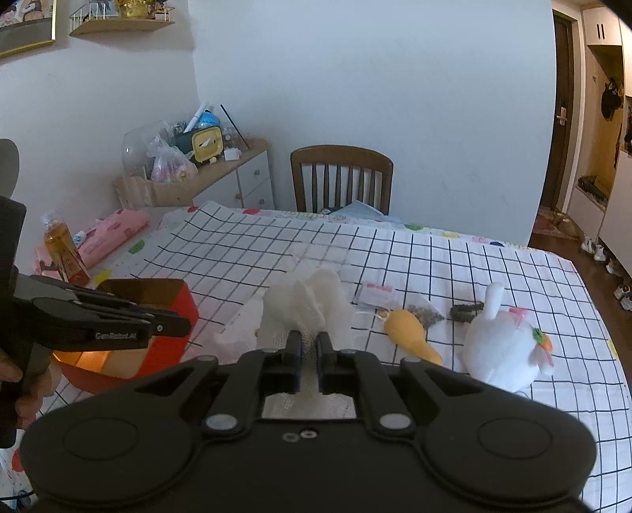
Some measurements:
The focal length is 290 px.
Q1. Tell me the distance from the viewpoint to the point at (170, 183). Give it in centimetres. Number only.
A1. 78.9

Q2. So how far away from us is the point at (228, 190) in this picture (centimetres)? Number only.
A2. 100.2

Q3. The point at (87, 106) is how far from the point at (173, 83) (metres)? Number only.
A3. 0.474

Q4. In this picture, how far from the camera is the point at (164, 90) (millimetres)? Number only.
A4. 972

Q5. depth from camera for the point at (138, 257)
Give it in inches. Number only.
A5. 23.1

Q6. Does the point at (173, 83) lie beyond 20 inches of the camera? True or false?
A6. True.

